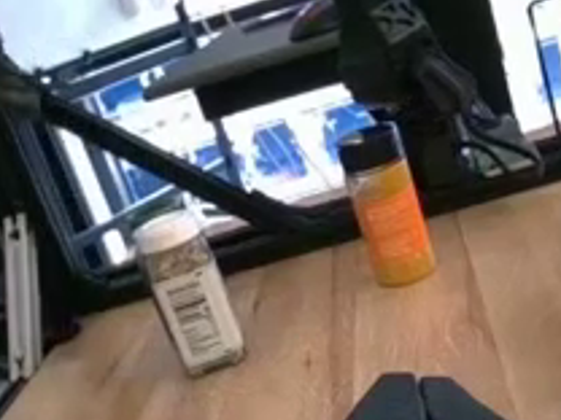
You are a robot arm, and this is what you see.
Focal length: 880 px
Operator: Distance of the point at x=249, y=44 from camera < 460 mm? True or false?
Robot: False.
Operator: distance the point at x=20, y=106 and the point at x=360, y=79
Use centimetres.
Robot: 28.1 cm or so.
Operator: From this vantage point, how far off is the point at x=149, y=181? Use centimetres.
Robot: Looks like 82.4 cm.
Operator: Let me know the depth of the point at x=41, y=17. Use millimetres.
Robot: That's 2910 mm.
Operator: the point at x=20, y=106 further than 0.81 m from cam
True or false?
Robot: False.
